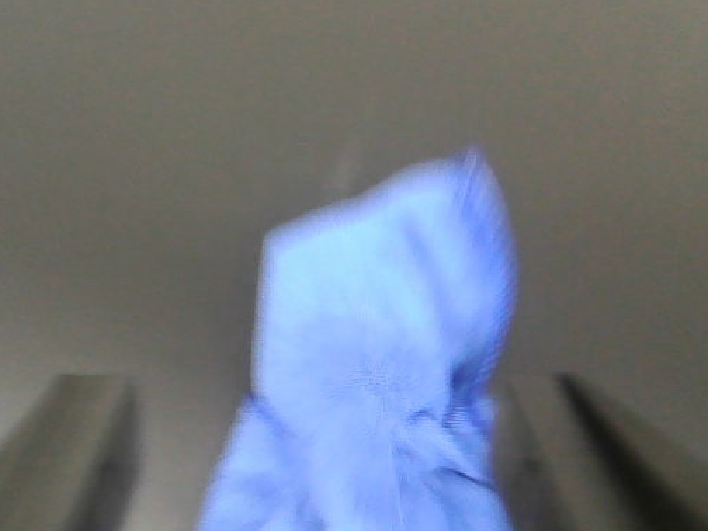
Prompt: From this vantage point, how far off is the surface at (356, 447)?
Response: 276 millimetres

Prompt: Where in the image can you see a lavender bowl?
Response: I can't spot any lavender bowl.

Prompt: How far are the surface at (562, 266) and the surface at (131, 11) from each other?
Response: 241 millimetres

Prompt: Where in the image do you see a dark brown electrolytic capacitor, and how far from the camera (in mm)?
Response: I'd need a view that shows the dark brown electrolytic capacitor, and this one doesn't.

